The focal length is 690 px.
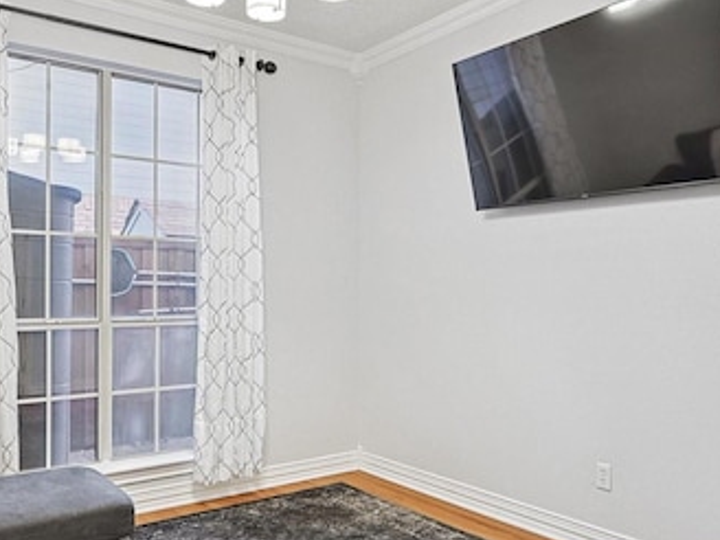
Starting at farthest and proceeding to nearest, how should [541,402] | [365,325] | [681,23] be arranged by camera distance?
[365,325] > [541,402] > [681,23]

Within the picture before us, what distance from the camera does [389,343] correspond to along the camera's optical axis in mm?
4423

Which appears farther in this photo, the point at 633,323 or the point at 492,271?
the point at 492,271

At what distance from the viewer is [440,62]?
408 centimetres

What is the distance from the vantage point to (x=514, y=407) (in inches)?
142

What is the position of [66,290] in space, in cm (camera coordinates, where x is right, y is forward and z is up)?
(-155, 361, -11)

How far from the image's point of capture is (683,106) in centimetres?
274

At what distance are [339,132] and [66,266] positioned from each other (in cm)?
193

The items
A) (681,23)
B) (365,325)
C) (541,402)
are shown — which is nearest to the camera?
(681,23)

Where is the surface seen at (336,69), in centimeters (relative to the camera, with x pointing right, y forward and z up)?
(-16, 459, 131)

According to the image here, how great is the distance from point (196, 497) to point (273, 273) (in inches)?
54.6

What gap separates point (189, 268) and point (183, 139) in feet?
2.48

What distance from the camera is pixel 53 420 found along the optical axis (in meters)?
3.54

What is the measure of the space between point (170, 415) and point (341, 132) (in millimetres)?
2103

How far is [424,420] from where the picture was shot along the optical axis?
4.15 meters

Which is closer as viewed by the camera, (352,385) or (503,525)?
(503,525)

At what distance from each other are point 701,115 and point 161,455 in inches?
125

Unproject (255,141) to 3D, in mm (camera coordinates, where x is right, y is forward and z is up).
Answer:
(-620, 4106, 756)

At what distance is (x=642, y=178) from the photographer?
9.70 ft

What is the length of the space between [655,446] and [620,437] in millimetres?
163

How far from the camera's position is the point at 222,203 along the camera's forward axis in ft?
13.0

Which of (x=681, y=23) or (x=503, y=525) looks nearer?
(x=681, y=23)

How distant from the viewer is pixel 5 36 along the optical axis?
330 cm
